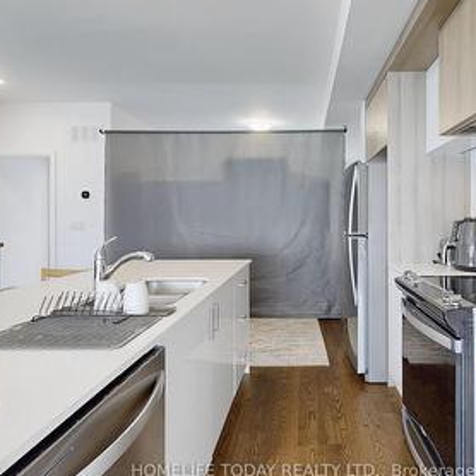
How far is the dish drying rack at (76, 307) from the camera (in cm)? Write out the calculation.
Opposite edges: (31, 318), (123, 316)
Actual span ≈ 33.9 cm
Span in the image = √((123 - 31)² + (318 - 316)²) = 92 px
Focal length ≈ 480 px
Depth = focal length · actual span / span in the image = 480 · 33.9 / 92 = 176.9 cm
